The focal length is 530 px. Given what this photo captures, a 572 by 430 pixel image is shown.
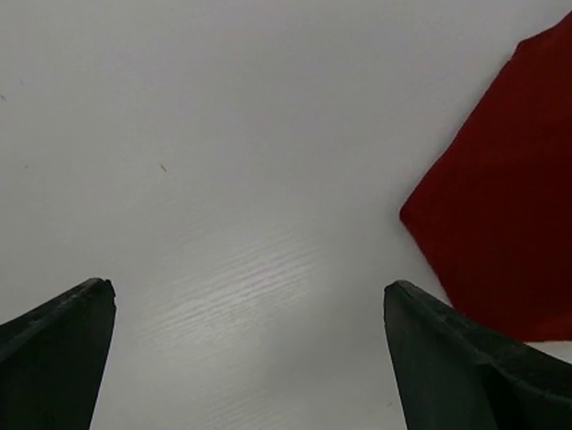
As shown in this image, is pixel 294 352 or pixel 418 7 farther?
pixel 418 7

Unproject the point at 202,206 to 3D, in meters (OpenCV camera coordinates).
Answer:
(-0.061, -0.006, 0.378)

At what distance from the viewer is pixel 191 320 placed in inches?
14.35

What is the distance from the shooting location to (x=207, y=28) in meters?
0.401

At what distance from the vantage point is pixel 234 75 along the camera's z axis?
0.393 metres

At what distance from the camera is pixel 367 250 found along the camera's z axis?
364 millimetres

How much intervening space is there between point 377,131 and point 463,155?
61mm

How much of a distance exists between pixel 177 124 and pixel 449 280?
0.222 metres

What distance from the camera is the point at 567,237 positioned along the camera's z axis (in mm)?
341

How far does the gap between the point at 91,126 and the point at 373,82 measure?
0.698 ft

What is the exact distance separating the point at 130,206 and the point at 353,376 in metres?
0.199

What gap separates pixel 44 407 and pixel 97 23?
37.2 centimetres

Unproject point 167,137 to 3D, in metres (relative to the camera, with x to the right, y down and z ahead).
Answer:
(-0.088, -0.057, 0.389)

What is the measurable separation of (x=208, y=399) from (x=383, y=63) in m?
0.268

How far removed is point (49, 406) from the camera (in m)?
0.104

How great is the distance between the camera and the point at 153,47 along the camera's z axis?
1.317 feet

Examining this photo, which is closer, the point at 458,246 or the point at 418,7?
the point at 458,246

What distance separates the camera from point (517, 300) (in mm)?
339

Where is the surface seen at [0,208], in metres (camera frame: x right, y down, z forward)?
(-0.216, -0.005, 0.389)

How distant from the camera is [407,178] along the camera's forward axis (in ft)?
1.215

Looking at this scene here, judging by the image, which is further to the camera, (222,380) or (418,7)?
(418,7)
